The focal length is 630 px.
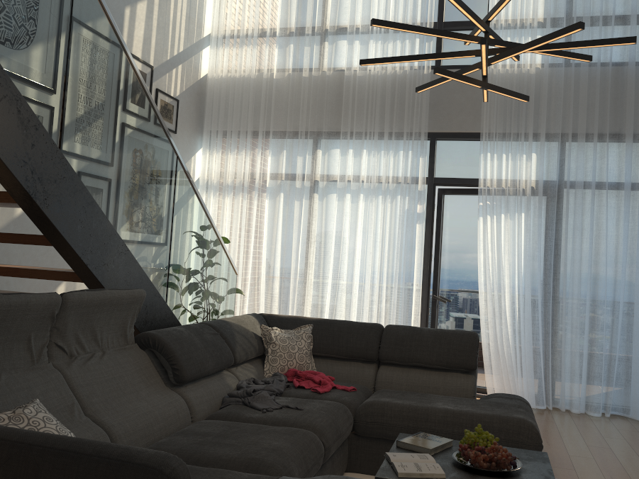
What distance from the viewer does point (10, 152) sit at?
243 centimetres

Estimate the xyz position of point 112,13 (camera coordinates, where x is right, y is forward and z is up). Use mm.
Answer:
(-1650, 4992, 1805)

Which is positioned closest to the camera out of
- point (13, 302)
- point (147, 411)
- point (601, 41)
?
point (13, 302)

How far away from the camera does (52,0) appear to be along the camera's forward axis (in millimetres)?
2669

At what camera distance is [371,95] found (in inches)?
238

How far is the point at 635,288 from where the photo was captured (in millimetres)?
5334

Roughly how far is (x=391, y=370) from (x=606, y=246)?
2471mm

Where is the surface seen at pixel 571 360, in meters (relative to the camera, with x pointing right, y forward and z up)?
(2.19, 5.45, -1.05)

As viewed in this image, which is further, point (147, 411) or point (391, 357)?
point (391, 357)

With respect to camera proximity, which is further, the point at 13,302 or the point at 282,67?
the point at 282,67

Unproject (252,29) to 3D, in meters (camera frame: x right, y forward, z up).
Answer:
(-0.69, 6.40, 2.15)

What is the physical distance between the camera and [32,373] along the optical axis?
2405mm

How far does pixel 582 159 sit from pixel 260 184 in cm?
300

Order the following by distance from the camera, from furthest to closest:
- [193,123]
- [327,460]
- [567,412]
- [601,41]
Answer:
[193,123] → [567,412] → [327,460] → [601,41]

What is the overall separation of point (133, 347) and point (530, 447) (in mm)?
2083

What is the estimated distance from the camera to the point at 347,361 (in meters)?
4.31

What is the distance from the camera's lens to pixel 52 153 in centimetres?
266

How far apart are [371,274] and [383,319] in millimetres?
449

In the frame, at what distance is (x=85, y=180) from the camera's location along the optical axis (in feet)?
9.69

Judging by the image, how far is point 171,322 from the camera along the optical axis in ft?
12.3

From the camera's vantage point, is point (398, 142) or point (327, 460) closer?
point (327, 460)

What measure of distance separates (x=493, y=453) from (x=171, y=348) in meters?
1.59

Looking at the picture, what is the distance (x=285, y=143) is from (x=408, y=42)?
61.4 inches
